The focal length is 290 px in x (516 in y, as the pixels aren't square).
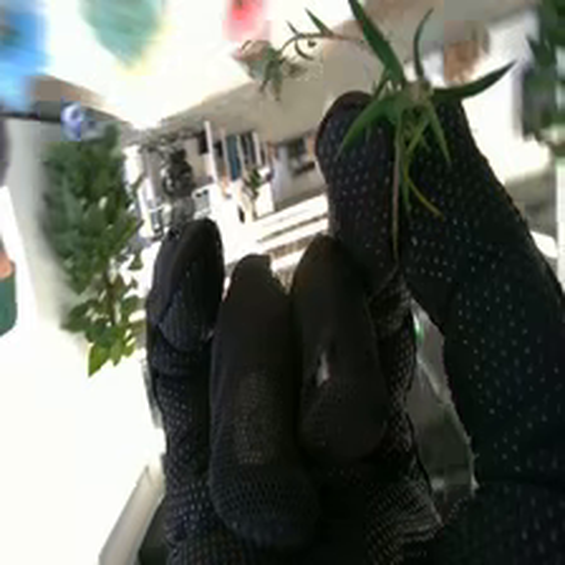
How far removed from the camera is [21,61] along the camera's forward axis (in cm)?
17.0

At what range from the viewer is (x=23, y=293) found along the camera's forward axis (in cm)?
230.2

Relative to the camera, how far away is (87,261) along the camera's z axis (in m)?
2.606

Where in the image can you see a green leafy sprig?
(407, 104)

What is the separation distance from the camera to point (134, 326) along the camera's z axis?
297.4 centimetres

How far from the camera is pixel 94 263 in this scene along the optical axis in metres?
2.620

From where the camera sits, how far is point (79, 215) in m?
2.558
